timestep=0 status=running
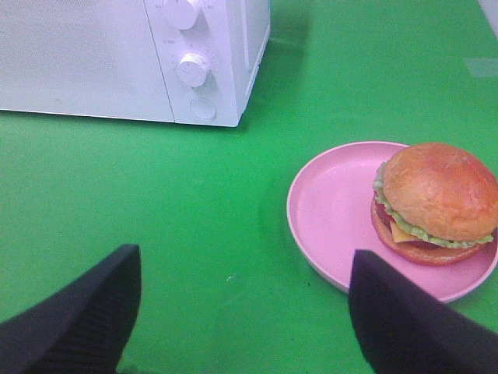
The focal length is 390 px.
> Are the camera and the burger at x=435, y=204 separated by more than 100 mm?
Yes
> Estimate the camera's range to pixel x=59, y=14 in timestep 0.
The camera depth at pixel x=59, y=14 in timestep 0 is 458 mm.
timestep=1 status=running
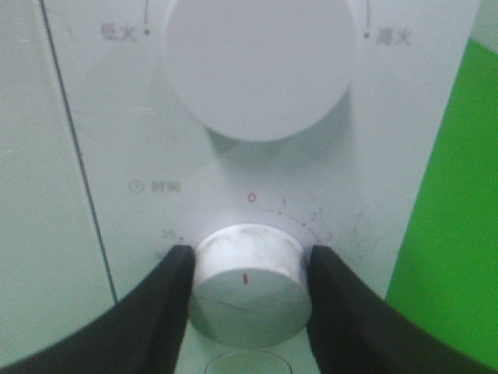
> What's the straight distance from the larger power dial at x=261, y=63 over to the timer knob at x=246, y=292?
The distance of the larger power dial at x=261, y=63 from the timer knob at x=246, y=292 is about 63 mm.
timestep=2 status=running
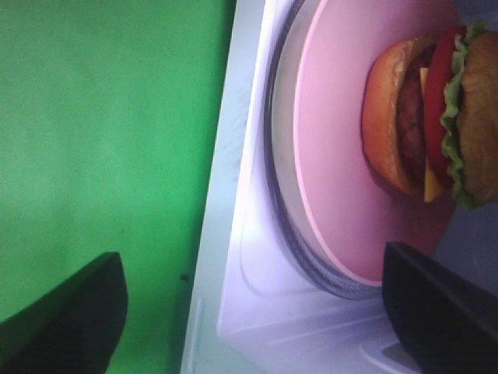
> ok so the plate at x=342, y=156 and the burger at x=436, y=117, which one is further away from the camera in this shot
Comparing how far the plate at x=342, y=156 and the burger at x=436, y=117 are from the camera, the farther is the plate.
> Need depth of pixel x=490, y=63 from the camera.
The distance between the camera and pixel x=490, y=63 comes out to 199 mm.
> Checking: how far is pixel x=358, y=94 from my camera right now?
The distance between the lens and pixel x=358, y=94 is 252 mm.
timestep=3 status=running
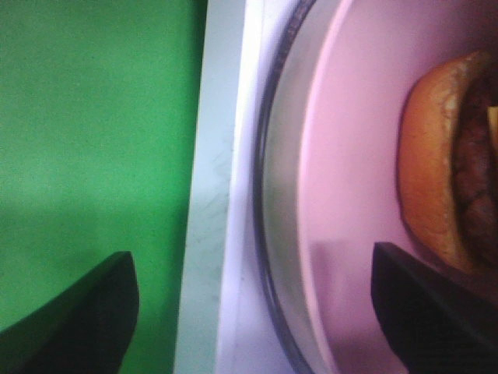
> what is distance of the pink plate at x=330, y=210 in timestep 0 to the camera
The distance from the camera to the pink plate at x=330, y=210 in timestep 0 is 438 mm.
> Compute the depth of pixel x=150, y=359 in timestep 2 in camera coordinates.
The z-distance from the camera to pixel x=150, y=359 in timestep 2 is 238 mm.
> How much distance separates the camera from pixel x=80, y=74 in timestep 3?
Measured from the camera, pixel x=80, y=74 in timestep 3 is 148 mm away.
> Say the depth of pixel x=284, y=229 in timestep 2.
Pixel x=284, y=229 in timestep 2 is at a depth of 224 mm.
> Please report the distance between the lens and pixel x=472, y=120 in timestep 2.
The z-distance from the camera to pixel x=472, y=120 in timestep 2 is 202 mm.
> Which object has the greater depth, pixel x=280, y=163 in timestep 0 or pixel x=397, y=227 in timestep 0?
Between pixel x=280, y=163 in timestep 0 and pixel x=397, y=227 in timestep 0, the one lying at greater depth is pixel x=280, y=163 in timestep 0.
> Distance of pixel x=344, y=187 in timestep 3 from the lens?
The estimated depth of pixel x=344, y=187 in timestep 3 from the camera is 161 mm.
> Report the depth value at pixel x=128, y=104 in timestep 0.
The distance between the lens and pixel x=128, y=104 in timestep 0 is 540 mm.
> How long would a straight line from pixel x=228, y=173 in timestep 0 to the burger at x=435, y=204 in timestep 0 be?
The estimated distance from the burger at x=435, y=204 in timestep 0 to pixel x=228, y=173 in timestep 0 is 251 mm.
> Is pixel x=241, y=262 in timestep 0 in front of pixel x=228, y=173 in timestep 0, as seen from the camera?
Yes
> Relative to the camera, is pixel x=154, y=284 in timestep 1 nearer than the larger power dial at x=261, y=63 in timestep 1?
No
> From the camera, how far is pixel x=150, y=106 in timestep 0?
Pixel x=150, y=106 in timestep 0 has a depth from the camera of 535 mm.
